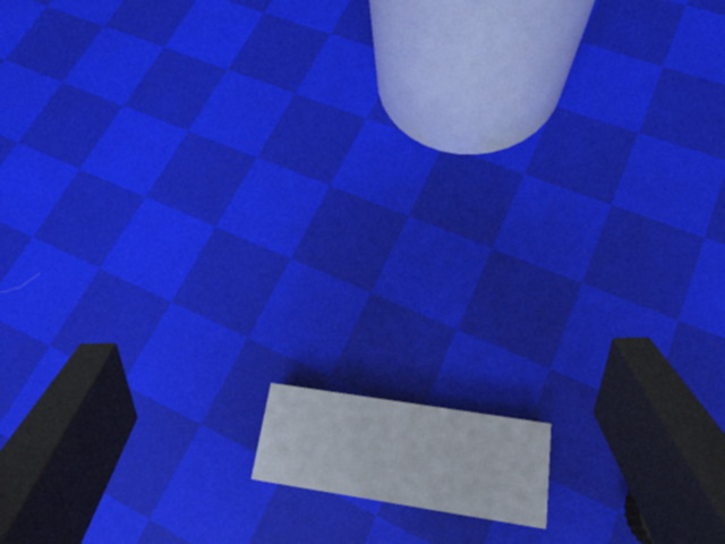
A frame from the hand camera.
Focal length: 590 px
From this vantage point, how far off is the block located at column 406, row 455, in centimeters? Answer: 18.8 centimeters
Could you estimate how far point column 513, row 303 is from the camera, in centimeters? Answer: 21.8 centimeters
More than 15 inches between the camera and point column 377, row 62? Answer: No
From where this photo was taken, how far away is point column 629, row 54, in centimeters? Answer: 25.1 centimeters
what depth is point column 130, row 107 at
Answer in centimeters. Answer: 26.5 centimeters
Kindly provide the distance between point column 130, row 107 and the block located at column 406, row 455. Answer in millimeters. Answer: 195 millimeters
